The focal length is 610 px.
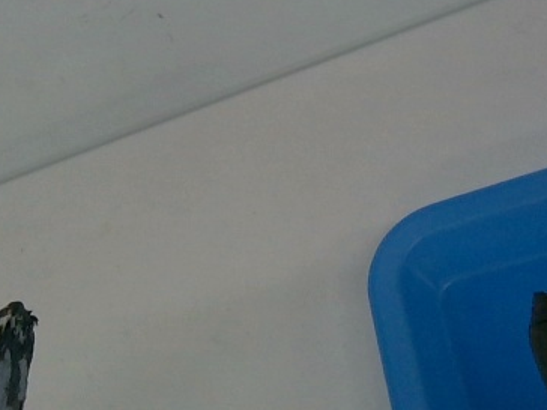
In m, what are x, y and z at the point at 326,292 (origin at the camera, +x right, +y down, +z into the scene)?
(0.025, 0.042, 0.294)

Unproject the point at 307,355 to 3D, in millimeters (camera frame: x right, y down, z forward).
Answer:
(15, 68, 281)

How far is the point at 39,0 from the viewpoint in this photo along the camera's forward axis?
0.387 m

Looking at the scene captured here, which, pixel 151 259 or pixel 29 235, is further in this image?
pixel 29 235

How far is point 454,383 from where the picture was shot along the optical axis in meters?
0.242

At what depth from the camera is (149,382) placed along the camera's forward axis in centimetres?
31.0

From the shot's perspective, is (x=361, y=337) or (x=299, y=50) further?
(x=299, y=50)

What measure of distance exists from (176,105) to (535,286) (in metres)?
0.273

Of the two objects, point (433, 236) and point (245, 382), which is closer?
point (433, 236)

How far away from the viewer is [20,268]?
1.322 ft

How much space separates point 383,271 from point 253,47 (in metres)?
0.209

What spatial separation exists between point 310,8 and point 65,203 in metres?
0.213

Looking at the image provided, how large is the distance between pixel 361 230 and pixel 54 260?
0.682ft

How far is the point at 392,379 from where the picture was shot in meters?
0.227

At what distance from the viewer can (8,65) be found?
0.421m

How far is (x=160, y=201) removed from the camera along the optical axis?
38.0 cm

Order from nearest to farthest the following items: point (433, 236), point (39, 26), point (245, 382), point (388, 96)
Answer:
point (433, 236)
point (245, 382)
point (388, 96)
point (39, 26)

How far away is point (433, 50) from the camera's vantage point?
35.2 cm

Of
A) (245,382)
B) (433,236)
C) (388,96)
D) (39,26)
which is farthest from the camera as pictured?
(39,26)

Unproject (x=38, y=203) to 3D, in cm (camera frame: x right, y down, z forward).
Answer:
(-17.2, -0.1, 43.3)

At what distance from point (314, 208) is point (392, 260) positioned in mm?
80

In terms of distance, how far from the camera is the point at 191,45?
1.324 ft

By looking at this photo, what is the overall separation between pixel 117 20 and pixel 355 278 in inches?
9.29
